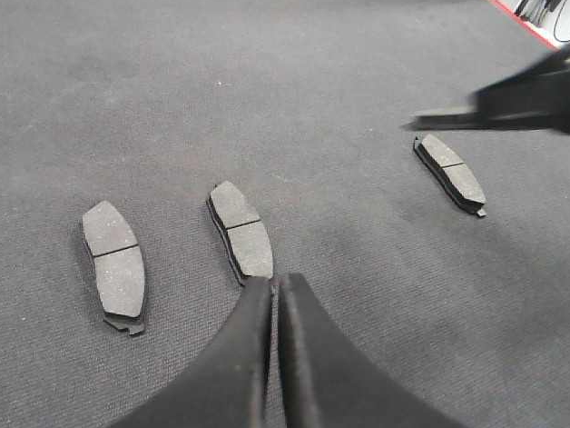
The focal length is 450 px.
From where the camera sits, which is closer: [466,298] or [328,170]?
[466,298]

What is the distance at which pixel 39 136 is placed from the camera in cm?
39.0

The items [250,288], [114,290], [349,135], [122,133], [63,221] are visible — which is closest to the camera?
[250,288]

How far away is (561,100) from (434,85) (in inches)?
14.10

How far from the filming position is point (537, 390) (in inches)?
13.98

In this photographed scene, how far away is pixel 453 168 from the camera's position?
1.557 feet

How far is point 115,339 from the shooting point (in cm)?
30.2

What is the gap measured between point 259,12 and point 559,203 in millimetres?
446

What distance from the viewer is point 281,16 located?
2.045 feet

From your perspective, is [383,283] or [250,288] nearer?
[250,288]

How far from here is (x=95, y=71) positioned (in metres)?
0.46

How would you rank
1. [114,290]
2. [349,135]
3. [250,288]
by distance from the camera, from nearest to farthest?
[250,288]
[114,290]
[349,135]

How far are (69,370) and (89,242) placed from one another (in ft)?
0.29

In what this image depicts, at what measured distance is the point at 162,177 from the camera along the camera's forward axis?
1.291ft

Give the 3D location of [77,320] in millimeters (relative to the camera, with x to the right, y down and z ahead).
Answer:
(-139, 71, 303)

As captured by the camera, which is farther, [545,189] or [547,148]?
[547,148]

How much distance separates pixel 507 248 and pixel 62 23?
53.3 cm

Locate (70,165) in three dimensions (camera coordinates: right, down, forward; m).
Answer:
(-0.183, -0.041, 0.379)

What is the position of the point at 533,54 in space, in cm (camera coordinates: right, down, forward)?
(40.0, -25.7, 72.6)

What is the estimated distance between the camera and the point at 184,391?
7.2 centimetres

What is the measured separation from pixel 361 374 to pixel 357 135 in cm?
43.8

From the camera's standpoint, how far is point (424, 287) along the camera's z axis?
387 millimetres
